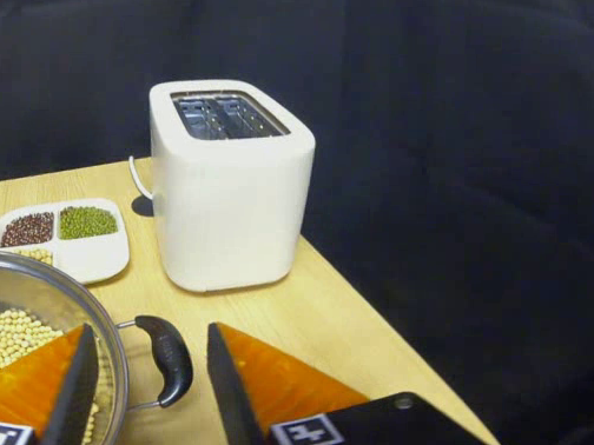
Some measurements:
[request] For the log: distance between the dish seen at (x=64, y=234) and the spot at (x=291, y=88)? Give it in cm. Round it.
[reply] Around 54 centimeters
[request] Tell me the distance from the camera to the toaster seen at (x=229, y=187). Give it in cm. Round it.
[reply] Around 27 centimeters
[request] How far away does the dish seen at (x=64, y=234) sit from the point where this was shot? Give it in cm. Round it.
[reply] Around 35 centimeters
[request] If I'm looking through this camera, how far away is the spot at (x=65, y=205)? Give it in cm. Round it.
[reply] Around 40 centimeters
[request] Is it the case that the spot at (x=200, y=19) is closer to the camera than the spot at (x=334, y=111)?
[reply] Yes
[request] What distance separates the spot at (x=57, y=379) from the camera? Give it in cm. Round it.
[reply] Around 9 centimeters
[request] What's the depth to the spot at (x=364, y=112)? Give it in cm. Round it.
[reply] Around 70 centimeters
